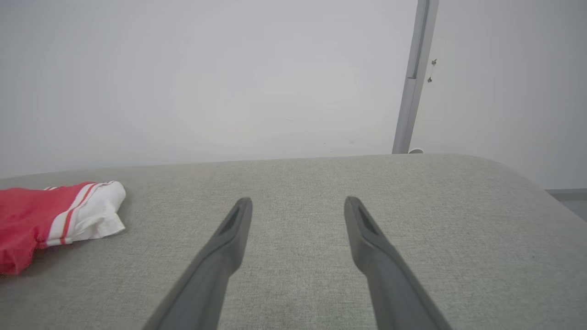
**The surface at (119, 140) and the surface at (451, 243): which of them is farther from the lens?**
The surface at (119, 140), I'd say.

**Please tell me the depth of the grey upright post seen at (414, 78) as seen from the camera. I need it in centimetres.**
It's roughly 51.1 centimetres from the lens.

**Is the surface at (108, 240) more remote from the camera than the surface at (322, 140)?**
No.

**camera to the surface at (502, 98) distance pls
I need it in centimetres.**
Roughly 53.6 centimetres from the viewpoint.

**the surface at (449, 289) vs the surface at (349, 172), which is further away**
Looks like the surface at (349, 172).

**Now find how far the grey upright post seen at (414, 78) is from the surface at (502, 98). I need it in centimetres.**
Estimated: 23.9 centimetres.

